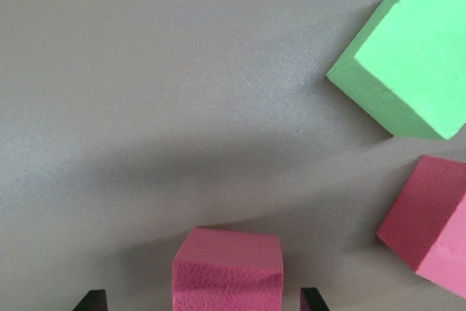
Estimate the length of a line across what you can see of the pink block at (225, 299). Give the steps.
Physical span ≈ 5.6 cm
Opposite edges: (172, 296), (280, 304)
Apparent span = sqrt((280 - 172)^2 + (304 - 296)^2) = 108 px
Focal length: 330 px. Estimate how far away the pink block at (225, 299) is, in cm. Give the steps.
Distance = focal length * physical span / apparent span = 330 * 5.6 / 108 = 17.1 cm
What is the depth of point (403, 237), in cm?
18.0
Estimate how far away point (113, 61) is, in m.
0.215
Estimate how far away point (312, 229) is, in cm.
21.9
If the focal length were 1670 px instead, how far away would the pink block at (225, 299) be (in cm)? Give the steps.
Distance = focal length * physical span / apparent span = 1670 * 5.6 / 108 = 86.6 cm
